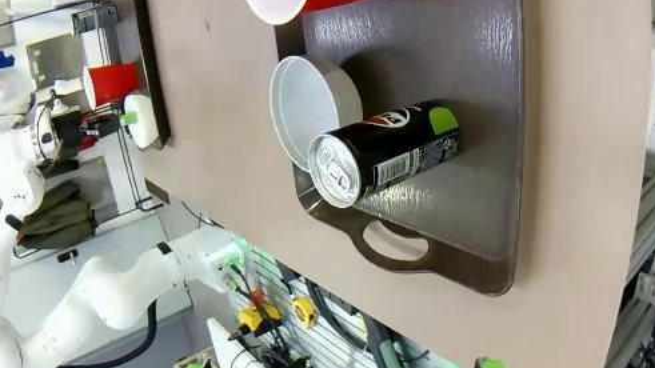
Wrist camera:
**Question:** Quick check: width of the can, in cm? Return JSON.
**Answer:** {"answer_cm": 4.9}

**Question:** From this vantage point, how far off is the tray at pixel (442, 38), in cm? Return JSON.
**Answer:** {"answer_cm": 34.7}

